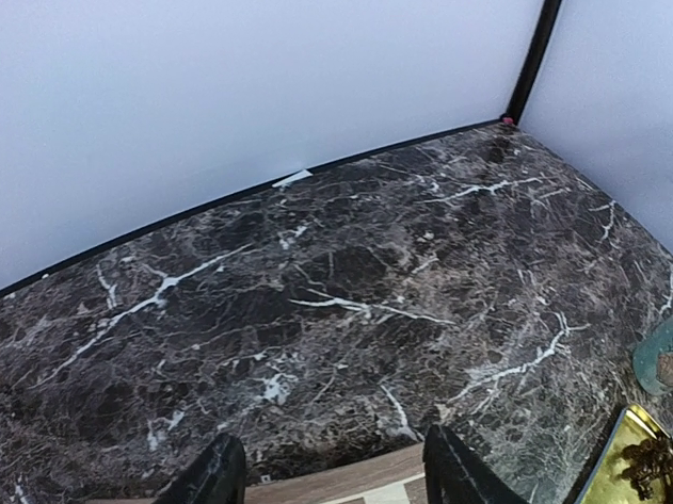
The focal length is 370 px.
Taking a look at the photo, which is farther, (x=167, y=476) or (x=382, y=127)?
(x=382, y=127)

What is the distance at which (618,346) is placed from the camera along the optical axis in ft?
1.170

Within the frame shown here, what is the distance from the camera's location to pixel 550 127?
2.357 feet

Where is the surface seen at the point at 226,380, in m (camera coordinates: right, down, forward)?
(-0.096, 0.114, 0.299)

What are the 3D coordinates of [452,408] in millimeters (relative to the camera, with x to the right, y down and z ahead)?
(107, 142, 302)

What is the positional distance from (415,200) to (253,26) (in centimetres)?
30.4

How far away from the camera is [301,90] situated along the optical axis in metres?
0.441

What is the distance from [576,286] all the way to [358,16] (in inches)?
17.90

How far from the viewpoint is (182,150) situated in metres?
0.399

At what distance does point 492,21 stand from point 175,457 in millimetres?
778

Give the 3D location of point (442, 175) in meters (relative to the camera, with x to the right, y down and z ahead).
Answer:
(0.162, -0.118, 0.540)

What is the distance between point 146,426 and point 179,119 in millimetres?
320

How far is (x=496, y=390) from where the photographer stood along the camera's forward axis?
0.316m

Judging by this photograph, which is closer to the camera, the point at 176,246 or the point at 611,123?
the point at 176,246

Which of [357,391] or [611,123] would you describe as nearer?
[357,391]

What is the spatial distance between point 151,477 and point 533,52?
95.6cm

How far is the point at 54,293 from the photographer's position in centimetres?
32.9

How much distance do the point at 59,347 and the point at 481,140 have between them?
2.397 feet

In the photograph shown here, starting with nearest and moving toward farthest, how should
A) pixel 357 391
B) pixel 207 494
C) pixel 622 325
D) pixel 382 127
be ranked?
pixel 207 494
pixel 357 391
pixel 622 325
pixel 382 127

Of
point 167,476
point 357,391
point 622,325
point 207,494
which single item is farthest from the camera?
point 622,325

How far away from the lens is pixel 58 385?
26.4 cm

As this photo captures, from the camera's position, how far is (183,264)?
0.378m

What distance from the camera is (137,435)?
25.2 centimetres
